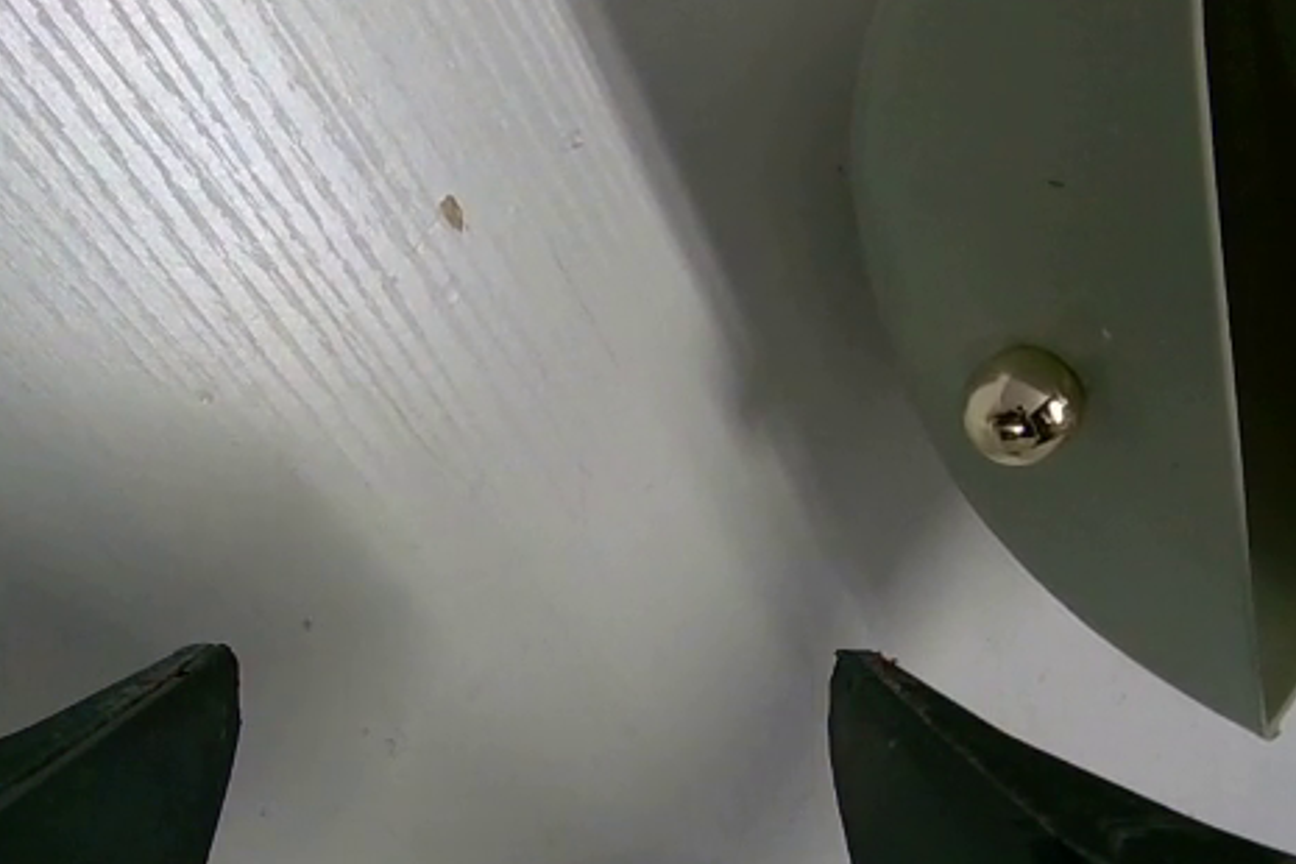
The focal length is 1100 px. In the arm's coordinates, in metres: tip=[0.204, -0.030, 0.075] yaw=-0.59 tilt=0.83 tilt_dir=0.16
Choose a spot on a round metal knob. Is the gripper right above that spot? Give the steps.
Round metal knob: pixel (1024, 397)
Where the gripper would land: (307, 536)
Offset right in the image ≈ 0.118 m
Offset up in the image ≈ 0.022 m
Image right, in the arm's axes = (cos(yaw), sin(yaw)) = (cos(-0.59), sin(-0.59)) = (0.831, -0.556)
Image up, in the arm's axes = (-sin(yaw), cos(yaw)) = (0.556, 0.831)
Move = offset right × image right + offset up × image up = 0.118 × (0.831, -0.556) + 0.022 × (0.556, 0.831) = (0.110, -0.047) m
New position = tip + move = (0.204, -0.030) + (0.110, -0.047) = (0.314, -0.077) m
Distance to move = √(0.110² + (-0.047)²) = 0.120 m
Lined up (within 0.02 m)? 0.120 ≥ 0.02, so no
